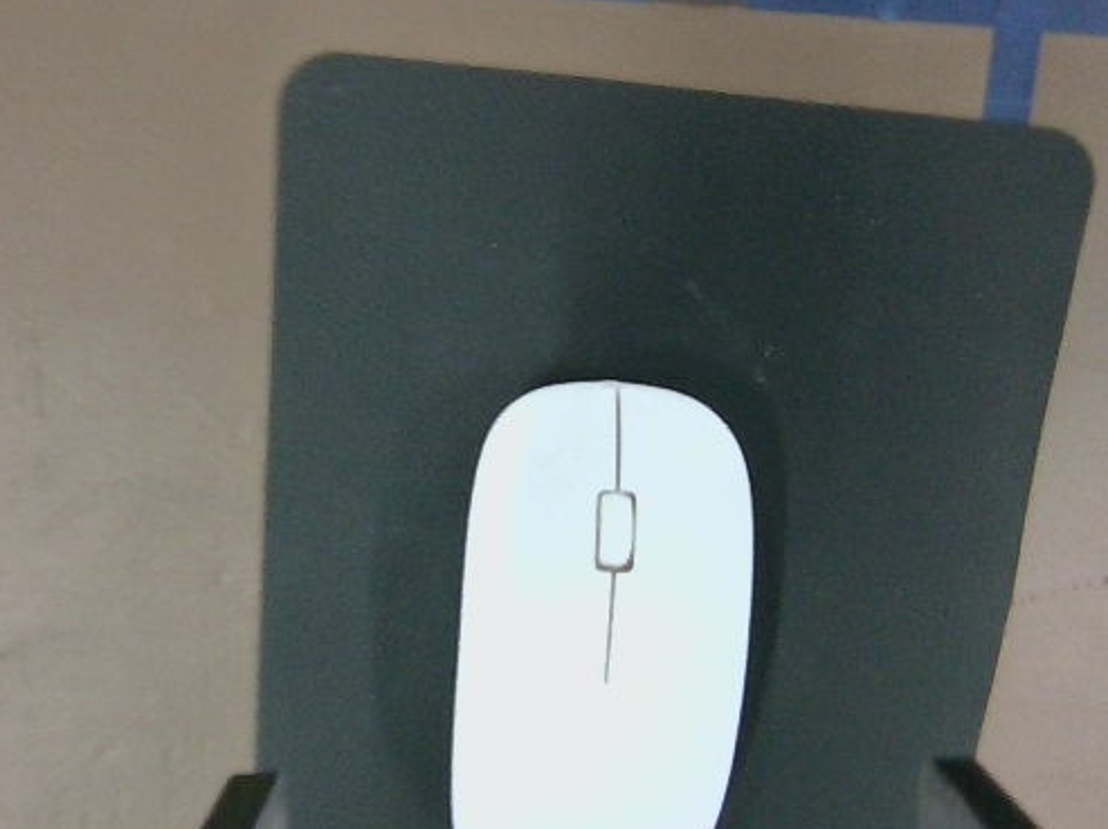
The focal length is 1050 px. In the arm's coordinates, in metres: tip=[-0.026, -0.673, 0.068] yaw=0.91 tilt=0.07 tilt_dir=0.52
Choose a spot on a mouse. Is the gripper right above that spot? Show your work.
Mouse: at (607, 591)
Going straight down, the gripper lands at: (565, 675)
Offset right in the picture ≈ 0.009 m
Offset up in the picture ≈ 0.017 m
Picture right, in the arm's axes = (cos(yaw), sin(yaw)) = (cos(0.91), sin(0.91)) = (0.614, 0.790)
Picture up, in the arm's axes = (-sin(yaw), cos(yaw)) = (-0.790, 0.614)
Move = offset right * picture right + offset up * picture up = 0.009 * (0.614, 0.790) + 0.017 * (-0.790, 0.614) = (-0.008, 0.018) m
Target = tip + move = (-0.026, -0.673) + (-0.008, 0.018) = (-0.034, -0.655) m
Length of the move = sqrt((-0.008)^2 + 0.018^2) = 0.01970 m
Lined up (within 0.02 m)? 0.01970 < 0.02, so yes
